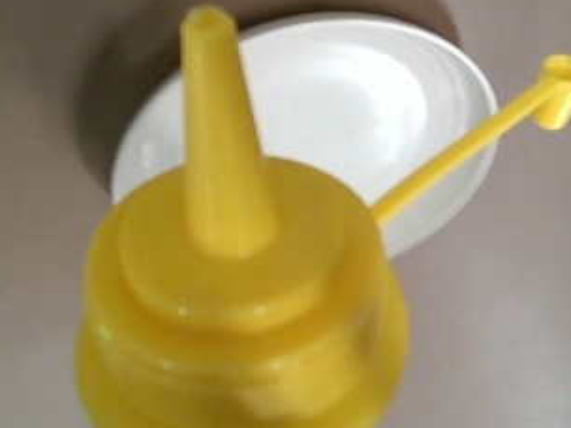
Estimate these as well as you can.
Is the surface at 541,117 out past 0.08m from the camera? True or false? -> True.
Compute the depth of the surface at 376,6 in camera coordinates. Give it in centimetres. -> About 33.0cm.
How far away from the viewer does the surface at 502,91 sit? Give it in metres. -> About 0.397m.
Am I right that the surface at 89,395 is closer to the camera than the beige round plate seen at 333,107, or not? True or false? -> True.
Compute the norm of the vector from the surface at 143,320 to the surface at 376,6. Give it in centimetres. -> About 27.3cm.
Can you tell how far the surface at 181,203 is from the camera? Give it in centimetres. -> About 9.4cm.
